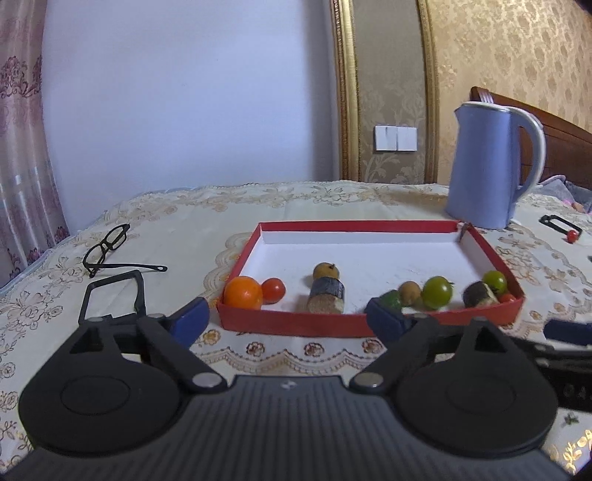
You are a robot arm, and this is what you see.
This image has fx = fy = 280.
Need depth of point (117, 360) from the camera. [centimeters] Looks like 6.0 cm.
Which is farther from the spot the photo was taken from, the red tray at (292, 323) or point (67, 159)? My answer is point (67, 159).
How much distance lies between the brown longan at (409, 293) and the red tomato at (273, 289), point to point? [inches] Around 5.4 in.
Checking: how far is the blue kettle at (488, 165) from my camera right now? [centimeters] It's 37.9 cm away.
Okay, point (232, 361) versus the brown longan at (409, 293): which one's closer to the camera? Point (232, 361) sits closer.
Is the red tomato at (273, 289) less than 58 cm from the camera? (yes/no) yes
